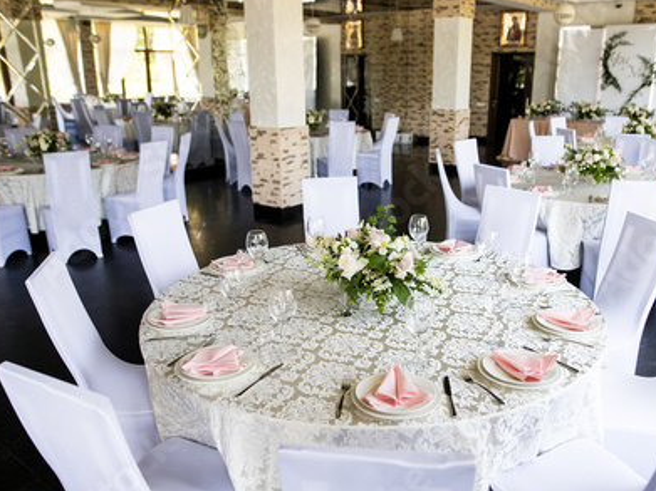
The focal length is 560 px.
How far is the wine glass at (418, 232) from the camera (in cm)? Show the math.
Opposite edges: (418, 213), (418, 251)
True span across the line of sight ≈ 18.3 cm
Apparent span = 251 − 213 = 38 px
Distance from the camera = focal length × true span / apparent span = 560 × 18.3 / 38 = 269.7 cm
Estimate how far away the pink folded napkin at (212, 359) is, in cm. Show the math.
Opposite edges: (181, 365), (243, 359)
True span across the line of sight ≈ 20.5 cm
Apparent span = √((243 − 181)² + (365 − 359)²) = 62 px
Distance from the camera = focal length × true span / apparent span = 560 × 20.5 / 62 = 185.2 cm
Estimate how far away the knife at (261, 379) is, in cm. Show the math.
Opposite edges: (235, 397), (282, 362)
True span across the line of sight ≈ 19.1 cm
Apparent span = √((282 − 235)² + (397 − 362)²) = 59 px
Distance from the camera = focal length × true span / apparent span = 560 × 19.1 / 59 = 181.3 cm
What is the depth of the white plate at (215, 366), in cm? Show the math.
Opposite edges: (174, 367), (256, 362)
True span across the line of sight ≈ 26.7 cm
Apparent span = √((256 − 174)² + (367 − 362)²) = 82 px
Distance from the camera = focal length × true span / apparent span = 560 × 26.7 / 82 = 182.3 cm
